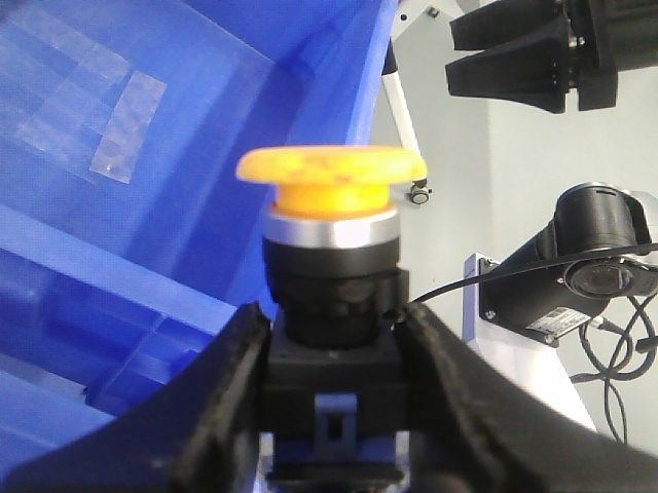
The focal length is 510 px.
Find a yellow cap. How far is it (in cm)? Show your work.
Position in the image: (327, 182)
Edge pixels: (331, 146), (331, 218)
Size in the image = 218 - 146 = 72 px
Real size ≈ 1.4 cm
Distance = focal length * real size / size in the image = 510 * 1.4 / 72 = 9.9 cm
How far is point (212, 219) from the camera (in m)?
0.428
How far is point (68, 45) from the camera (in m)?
0.436
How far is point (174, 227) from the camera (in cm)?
40.6
